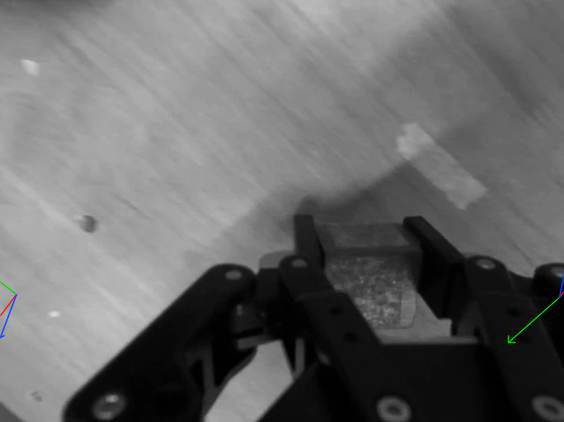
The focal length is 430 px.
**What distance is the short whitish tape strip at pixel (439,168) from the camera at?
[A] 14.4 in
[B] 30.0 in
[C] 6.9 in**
[C]

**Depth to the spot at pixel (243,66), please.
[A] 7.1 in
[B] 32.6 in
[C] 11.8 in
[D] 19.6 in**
[A]

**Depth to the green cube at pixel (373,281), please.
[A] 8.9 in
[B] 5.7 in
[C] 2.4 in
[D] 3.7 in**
[B]

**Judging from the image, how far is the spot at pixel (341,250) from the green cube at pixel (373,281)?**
0.6 in.

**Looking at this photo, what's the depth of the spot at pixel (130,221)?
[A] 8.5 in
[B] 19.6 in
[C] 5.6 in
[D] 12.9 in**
[A]

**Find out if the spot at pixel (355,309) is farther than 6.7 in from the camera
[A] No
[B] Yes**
[A]

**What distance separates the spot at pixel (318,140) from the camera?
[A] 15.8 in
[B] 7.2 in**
[B]

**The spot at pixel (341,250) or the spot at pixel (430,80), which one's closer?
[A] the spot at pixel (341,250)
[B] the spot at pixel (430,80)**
[A]

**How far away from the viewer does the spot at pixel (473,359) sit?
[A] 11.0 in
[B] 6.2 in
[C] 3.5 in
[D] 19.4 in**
[C]

